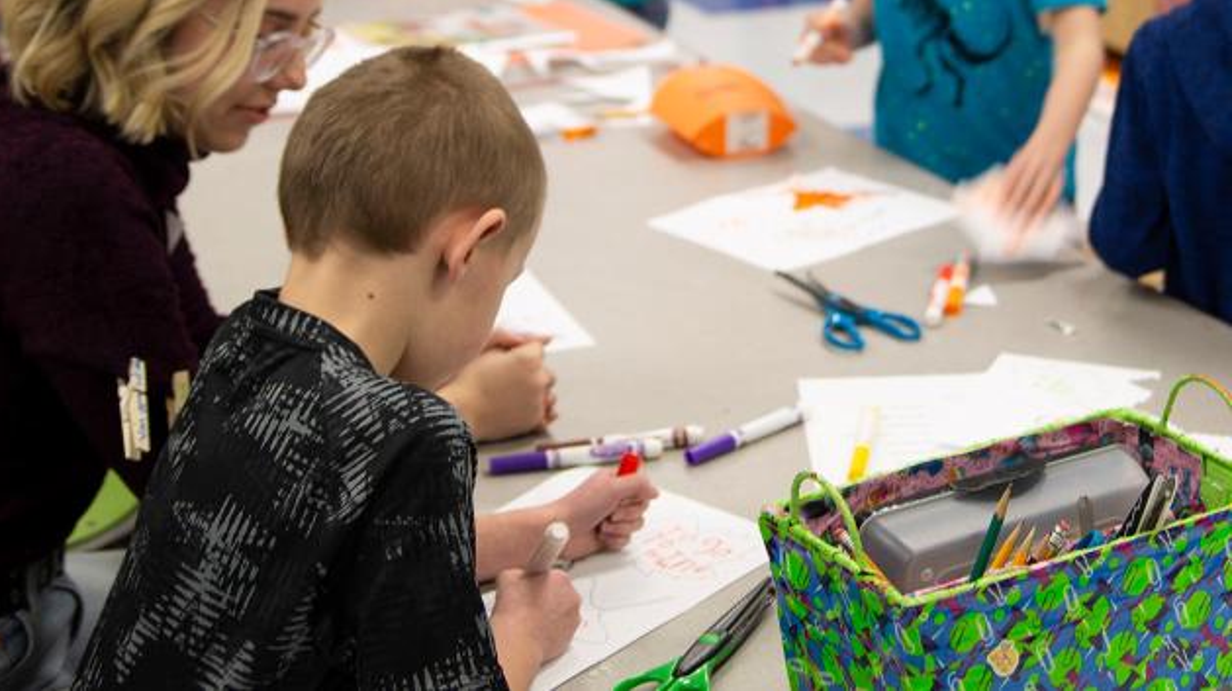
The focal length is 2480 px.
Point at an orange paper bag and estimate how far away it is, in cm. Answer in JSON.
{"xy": [723, 110], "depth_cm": 282.2}
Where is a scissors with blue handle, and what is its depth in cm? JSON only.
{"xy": [852, 318], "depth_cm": 233.1}
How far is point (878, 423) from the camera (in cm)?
213.5
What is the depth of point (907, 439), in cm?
211.1
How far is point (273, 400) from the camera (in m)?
1.69
